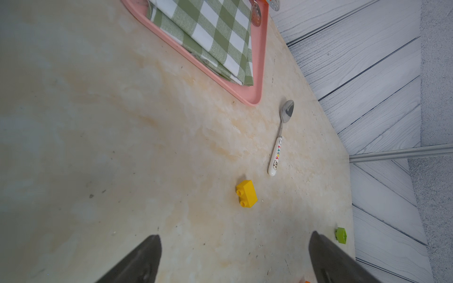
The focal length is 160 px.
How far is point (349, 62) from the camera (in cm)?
47.3
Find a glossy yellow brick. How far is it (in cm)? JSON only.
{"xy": [246, 193], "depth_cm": 22.2}
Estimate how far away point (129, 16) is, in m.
0.16
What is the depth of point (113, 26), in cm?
14.5
